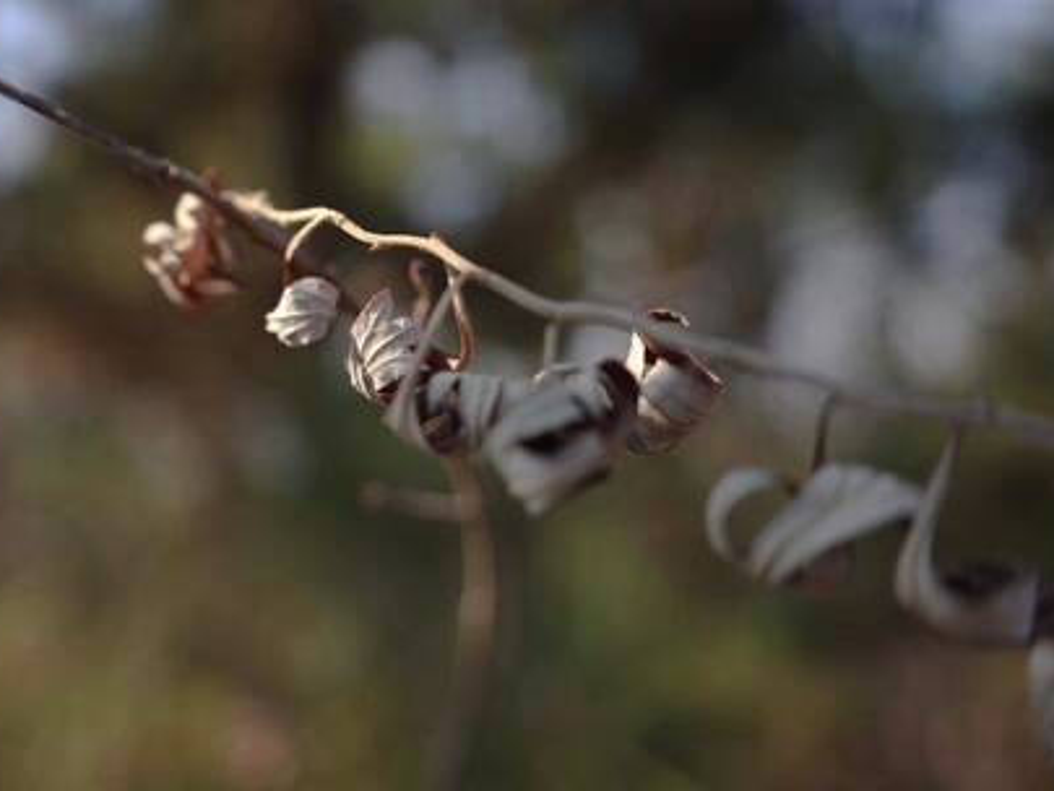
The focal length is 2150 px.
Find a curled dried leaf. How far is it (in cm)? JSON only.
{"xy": [808, 519], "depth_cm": 18.3}
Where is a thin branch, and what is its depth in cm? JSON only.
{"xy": [102, 139], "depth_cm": 21.9}
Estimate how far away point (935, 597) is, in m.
0.176
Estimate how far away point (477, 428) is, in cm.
19.0
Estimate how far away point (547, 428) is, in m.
0.185
